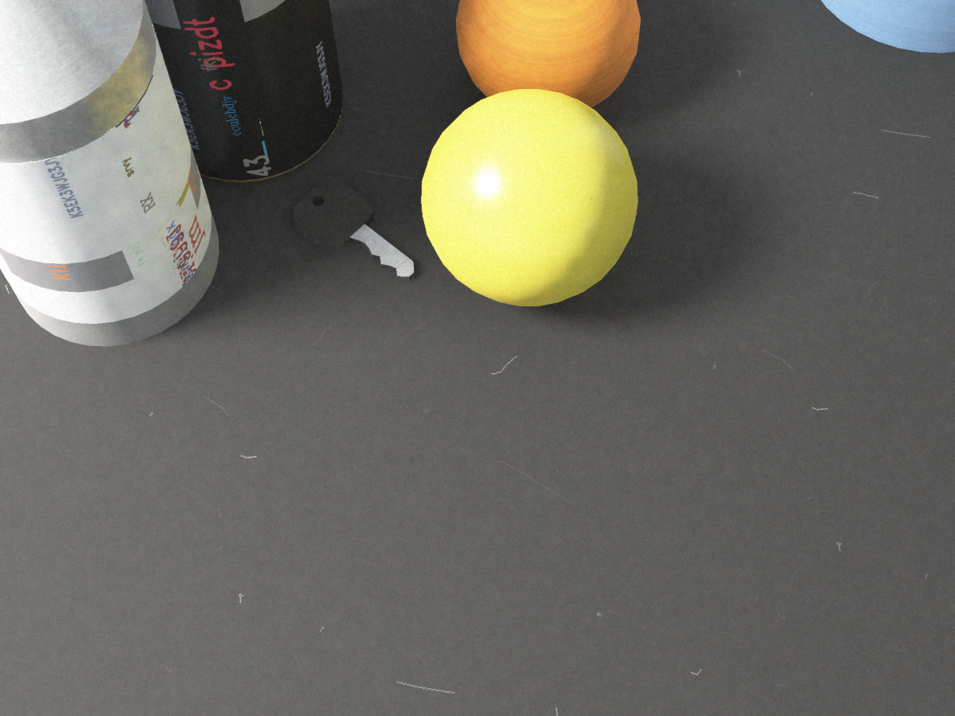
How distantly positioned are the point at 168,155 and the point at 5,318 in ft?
0.32

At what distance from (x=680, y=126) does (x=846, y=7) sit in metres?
0.08

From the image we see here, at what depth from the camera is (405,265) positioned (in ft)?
1.59

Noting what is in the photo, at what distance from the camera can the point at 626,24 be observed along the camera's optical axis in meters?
0.48

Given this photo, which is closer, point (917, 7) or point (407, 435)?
point (407, 435)

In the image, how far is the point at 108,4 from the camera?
0.38 m

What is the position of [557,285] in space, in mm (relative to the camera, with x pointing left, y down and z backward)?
(-24, -22, -444)

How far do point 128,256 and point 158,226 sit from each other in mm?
13

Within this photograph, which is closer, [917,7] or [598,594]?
[598,594]

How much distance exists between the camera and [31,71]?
369 millimetres

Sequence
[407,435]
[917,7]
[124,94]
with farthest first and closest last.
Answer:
[917,7], [407,435], [124,94]

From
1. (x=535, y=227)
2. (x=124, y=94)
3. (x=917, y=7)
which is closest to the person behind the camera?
(x=124, y=94)

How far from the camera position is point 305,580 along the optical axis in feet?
1.44

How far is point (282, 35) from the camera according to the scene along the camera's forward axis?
448 mm

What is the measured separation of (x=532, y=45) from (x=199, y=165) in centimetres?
11.8

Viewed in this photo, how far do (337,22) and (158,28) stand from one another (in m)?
0.11

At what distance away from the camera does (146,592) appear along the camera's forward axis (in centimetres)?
43.8

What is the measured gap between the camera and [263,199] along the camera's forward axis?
1.648ft

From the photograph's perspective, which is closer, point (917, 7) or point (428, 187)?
point (428, 187)

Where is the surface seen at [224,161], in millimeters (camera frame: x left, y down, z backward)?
(83, -65, -491)

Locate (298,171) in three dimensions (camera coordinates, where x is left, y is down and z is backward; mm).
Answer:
(61, -64, -507)

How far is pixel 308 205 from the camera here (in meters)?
0.50

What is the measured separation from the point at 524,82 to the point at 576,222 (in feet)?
0.23
